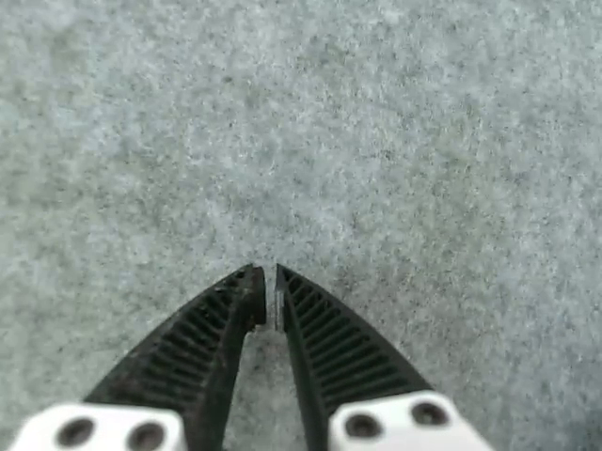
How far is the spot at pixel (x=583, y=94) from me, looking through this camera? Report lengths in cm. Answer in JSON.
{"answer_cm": 18.4}

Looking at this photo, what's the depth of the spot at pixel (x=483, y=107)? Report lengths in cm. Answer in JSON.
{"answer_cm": 17.1}

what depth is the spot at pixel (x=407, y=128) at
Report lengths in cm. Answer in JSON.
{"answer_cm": 16.3}

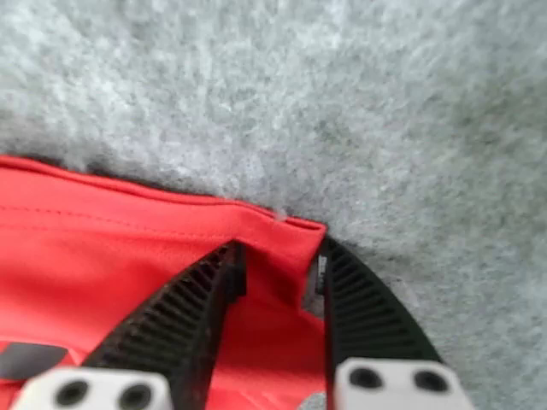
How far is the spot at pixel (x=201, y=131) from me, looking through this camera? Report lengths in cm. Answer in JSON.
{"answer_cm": 9.8}

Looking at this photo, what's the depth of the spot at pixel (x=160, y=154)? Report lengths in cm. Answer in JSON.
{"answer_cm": 10.5}

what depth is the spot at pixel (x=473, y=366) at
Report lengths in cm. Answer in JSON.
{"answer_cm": 14.5}

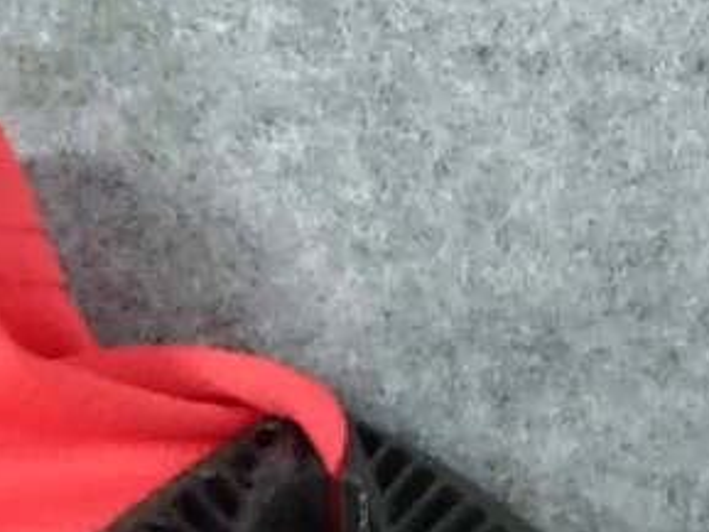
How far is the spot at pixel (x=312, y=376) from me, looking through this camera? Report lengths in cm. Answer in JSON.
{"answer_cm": 13.1}

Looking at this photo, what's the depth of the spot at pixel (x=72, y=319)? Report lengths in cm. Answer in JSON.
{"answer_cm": 12.6}

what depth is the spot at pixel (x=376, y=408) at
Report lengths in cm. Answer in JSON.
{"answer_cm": 13.0}

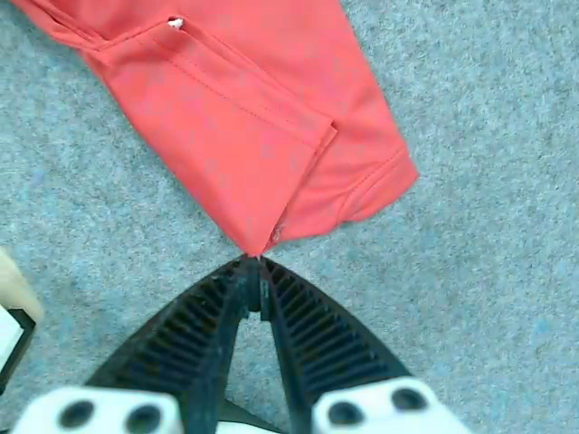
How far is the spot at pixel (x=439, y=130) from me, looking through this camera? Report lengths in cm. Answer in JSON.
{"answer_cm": 26.6}

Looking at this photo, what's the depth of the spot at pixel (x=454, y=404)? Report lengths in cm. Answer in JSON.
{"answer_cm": 36.2}

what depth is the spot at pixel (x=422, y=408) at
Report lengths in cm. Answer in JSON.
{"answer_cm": 7.7}

